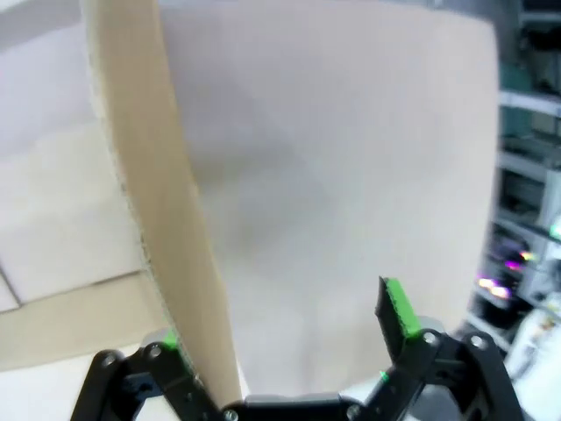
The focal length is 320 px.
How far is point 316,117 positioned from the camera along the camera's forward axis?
0.306m

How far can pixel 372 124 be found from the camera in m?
0.331

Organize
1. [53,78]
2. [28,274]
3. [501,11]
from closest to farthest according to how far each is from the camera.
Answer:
[53,78] → [28,274] → [501,11]

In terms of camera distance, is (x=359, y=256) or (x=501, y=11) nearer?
(x=359, y=256)

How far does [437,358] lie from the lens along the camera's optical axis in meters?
0.087

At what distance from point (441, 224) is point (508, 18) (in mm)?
1843

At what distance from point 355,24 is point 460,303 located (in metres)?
0.520

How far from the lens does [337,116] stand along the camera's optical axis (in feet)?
1.028

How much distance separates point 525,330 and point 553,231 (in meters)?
0.492

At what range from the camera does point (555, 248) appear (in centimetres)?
104.1

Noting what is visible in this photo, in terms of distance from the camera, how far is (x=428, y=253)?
43.9cm

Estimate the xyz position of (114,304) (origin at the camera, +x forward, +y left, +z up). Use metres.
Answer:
(0.261, 0.154, -0.082)

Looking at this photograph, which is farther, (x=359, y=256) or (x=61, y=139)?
(x=359, y=256)

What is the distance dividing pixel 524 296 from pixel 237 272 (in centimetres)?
146.3

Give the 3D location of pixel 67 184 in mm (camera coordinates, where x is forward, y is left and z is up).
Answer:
(239, 190, 28)

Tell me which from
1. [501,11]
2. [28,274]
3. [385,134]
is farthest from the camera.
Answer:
[501,11]

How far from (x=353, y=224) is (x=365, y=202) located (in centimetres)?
3.0

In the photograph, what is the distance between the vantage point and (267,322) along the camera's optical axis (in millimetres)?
377

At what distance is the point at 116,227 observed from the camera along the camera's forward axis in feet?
0.880

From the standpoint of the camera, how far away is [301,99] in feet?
0.965

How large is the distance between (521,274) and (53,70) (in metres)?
1.656

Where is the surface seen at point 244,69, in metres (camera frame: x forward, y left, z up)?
(0.266, 0.032, 0.132)

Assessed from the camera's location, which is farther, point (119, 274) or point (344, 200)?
point (344, 200)
